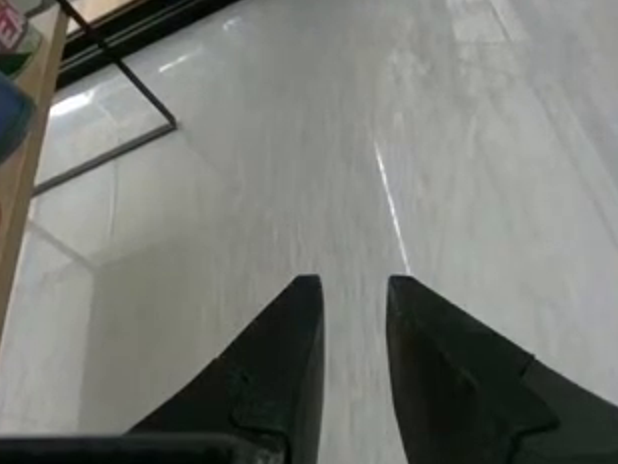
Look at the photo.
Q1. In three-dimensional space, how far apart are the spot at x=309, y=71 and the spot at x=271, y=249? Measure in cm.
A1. 16.8 cm

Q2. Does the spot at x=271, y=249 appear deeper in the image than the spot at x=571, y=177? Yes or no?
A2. yes

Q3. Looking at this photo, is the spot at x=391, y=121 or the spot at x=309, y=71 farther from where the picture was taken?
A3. the spot at x=309, y=71

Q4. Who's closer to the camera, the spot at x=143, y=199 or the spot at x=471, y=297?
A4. the spot at x=471, y=297

